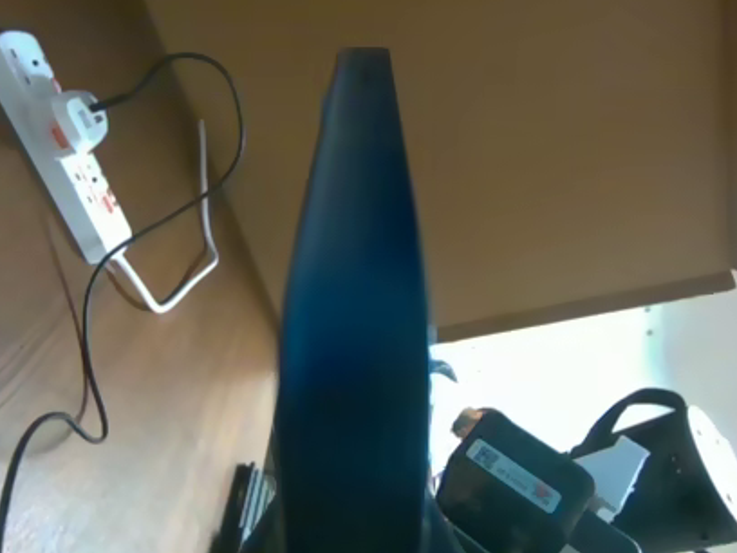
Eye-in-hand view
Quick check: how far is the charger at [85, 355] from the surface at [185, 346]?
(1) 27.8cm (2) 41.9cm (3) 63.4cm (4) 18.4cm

4

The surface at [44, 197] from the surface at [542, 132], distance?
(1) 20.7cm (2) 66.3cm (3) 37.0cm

2

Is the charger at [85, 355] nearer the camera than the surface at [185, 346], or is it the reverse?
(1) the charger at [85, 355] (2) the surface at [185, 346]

1

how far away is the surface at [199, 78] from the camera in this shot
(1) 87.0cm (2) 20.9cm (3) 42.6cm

1

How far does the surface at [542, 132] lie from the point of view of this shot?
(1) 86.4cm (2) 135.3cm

1

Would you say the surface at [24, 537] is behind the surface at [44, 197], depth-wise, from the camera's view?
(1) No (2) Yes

1

